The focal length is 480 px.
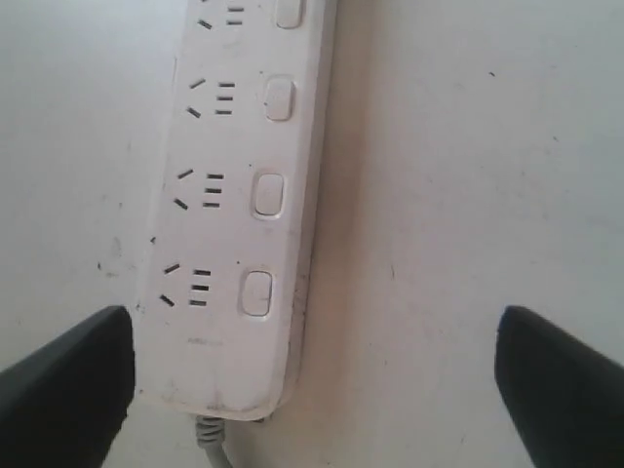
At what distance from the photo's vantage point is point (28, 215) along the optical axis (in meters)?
0.275

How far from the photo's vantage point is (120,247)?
25.5 centimetres

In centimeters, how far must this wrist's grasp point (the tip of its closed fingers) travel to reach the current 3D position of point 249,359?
8.2

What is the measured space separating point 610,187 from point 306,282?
0.131 m

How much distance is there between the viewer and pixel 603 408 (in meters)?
0.080

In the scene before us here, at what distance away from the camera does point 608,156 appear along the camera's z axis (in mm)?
198

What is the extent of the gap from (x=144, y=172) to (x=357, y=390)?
0.514 ft

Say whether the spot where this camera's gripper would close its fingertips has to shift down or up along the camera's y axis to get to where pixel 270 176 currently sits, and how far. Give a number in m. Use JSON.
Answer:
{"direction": "up", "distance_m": 0.047}

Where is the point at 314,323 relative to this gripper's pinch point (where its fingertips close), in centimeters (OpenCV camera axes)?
(0.0, 1.9, 9.9)

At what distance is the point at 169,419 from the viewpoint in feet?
0.760

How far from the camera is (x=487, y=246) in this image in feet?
0.675

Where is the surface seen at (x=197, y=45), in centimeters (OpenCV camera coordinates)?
(-5.1, -7.6, 22.0)

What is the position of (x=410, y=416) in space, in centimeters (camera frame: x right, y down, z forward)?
(4.2, 8.4, 20.0)

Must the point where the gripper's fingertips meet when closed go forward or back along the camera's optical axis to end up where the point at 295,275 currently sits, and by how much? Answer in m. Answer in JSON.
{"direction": "forward", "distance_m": 0.078}

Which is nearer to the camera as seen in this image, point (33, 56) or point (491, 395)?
point (491, 395)

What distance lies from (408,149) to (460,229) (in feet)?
0.144

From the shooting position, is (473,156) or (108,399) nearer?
(108,399)

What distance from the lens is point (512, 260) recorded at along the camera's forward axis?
20.2 cm

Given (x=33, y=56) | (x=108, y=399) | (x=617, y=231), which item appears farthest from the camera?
(x=33, y=56)

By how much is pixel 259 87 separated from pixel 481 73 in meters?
0.101

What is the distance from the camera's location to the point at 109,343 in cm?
10.5

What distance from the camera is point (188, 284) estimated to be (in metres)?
0.202

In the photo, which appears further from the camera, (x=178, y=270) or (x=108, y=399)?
(x=178, y=270)

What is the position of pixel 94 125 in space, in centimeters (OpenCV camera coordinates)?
(-12.3, -5.0, 27.5)

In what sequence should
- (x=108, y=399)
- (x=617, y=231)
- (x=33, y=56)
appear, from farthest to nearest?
(x=33, y=56) > (x=617, y=231) > (x=108, y=399)

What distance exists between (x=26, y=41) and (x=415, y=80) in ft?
0.795

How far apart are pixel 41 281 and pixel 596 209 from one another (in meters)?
0.274
